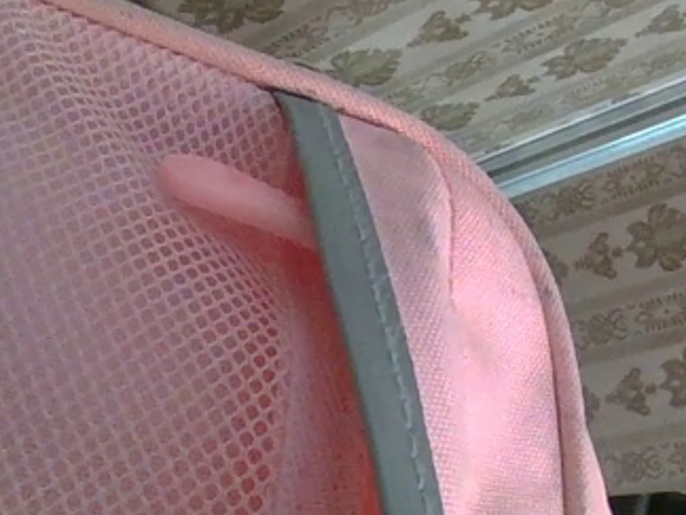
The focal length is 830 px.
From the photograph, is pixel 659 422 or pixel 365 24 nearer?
pixel 365 24

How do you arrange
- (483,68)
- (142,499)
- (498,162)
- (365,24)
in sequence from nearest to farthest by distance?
(142,499), (365,24), (483,68), (498,162)

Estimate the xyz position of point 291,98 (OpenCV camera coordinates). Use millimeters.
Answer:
(-8, -25, 136)

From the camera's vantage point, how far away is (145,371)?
12.1 cm

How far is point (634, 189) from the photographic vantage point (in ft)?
2.703

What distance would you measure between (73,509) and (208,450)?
2.0 centimetres

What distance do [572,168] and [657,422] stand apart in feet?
0.891

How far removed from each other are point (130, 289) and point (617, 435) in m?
0.758

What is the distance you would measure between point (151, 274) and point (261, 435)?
0.030m

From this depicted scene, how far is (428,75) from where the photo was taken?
2.235 feet

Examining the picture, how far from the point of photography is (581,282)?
84.2 centimetres

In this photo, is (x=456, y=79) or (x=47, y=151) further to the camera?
(x=456, y=79)

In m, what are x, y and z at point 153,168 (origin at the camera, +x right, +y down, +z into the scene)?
(-0.029, -0.013, 0.133)

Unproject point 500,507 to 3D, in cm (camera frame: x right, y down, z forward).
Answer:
(2.6, 4.1, 13.1)

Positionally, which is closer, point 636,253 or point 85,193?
point 85,193

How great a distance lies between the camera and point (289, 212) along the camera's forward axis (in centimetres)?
12.8

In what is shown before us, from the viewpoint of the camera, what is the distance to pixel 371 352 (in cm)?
10.1

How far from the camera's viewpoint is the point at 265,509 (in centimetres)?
11.3

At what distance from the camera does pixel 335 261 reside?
4.32 inches

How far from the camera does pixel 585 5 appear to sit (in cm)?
61.9

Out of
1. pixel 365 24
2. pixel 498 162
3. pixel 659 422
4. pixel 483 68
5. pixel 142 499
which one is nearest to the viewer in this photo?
pixel 142 499

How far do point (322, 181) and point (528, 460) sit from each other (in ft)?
0.199

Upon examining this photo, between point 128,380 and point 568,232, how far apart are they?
785 millimetres
